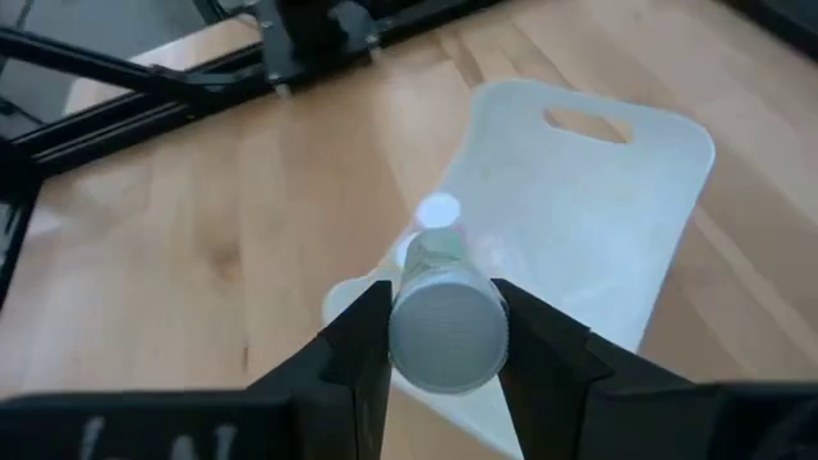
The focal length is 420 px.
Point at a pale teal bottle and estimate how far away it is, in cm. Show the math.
Position in the image: (445, 323)
Edge pixels: (393, 311), (505, 311)
Span in the image = 505 - 393 = 112 px
Physical span ≈ 2.3 cm
Distance = focal length · physical span / span in the image = 420 · 2.3 / 112 = 8.6 cm
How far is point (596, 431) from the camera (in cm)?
6.2
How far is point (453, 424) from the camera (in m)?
0.244
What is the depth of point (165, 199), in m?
0.400
